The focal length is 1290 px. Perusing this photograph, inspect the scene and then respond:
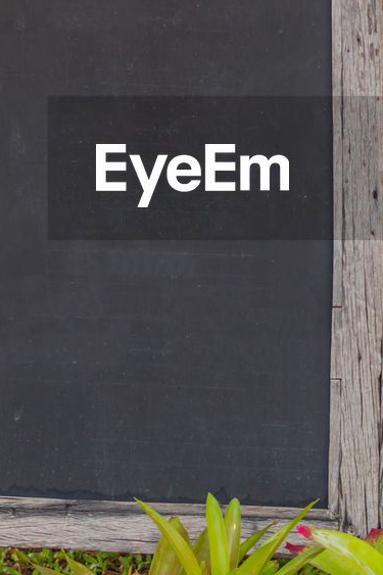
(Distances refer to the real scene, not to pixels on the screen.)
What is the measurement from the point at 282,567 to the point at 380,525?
0.61ft

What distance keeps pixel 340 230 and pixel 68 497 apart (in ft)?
1.99

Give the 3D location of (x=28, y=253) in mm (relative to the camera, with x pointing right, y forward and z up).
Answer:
(-261, 2056, 54)

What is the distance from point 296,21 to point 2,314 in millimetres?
658

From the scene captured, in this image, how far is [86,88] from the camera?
79.7 inches

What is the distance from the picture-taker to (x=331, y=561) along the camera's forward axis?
1878mm

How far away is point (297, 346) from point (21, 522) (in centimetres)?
52

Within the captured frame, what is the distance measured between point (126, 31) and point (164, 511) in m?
0.76

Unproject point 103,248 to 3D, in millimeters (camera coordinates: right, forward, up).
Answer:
(-140, 2049, 62)

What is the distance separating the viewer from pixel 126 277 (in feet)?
6.73

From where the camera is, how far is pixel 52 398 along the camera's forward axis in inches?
81.7

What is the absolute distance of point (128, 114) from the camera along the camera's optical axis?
79.8 inches

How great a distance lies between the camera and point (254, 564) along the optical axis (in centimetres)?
190

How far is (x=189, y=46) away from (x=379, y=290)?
484mm

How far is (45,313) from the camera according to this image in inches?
81.2

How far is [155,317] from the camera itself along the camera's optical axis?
206 centimetres

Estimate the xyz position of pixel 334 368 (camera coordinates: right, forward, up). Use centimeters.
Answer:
(22, 203, -12)

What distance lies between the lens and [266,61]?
78.8 inches
